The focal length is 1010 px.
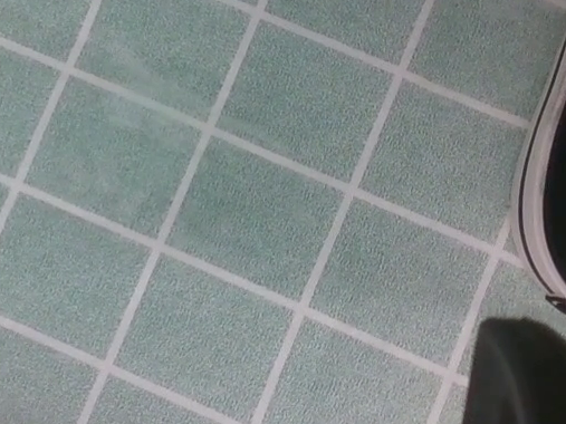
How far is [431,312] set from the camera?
0.31 meters

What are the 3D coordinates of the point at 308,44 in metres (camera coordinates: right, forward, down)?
(0.008, 0.315, -0.052)

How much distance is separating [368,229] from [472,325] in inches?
1.64

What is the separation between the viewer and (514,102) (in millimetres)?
320

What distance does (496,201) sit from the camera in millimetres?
318

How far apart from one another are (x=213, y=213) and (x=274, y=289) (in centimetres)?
2.9

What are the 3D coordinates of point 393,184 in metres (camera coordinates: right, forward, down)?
(0.034, 0.315, -0.009)

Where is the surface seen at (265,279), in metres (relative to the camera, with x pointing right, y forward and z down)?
(-0.006, 0.310, 0.021)

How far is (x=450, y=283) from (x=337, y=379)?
4.5 cm

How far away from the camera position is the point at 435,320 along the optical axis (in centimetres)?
31.4

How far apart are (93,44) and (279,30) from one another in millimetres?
59

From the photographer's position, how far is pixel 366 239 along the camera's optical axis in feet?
1.03

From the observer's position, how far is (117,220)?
306mm

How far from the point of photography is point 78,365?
0.30 metres

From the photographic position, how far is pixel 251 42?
313mm

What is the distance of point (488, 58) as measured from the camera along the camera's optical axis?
1.049ft

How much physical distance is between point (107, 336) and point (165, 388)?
2.3 cm

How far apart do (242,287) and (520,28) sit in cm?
11.8
